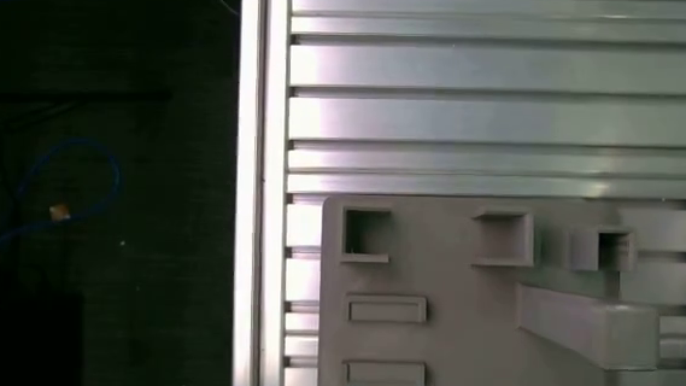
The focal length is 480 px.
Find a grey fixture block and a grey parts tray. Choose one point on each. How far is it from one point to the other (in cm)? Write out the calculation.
Grey fixture block: pixel (614, 334), depth: about 20.6 cm
Grey parts tray: pixel (427, 275), depth: about 34.5 cm
Difference in the image plane: about 6.9 cm
Depth difference = 34.5 - 20.6 = 13.9 cm
Straight-line distance = sqrt(difference in the image plane^2 + depth difference^2) = sqrt(6.9^2 + 13.9^2) = 15.5 cm
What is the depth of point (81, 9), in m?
1.21
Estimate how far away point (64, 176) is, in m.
1.19
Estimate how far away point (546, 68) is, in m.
0.36
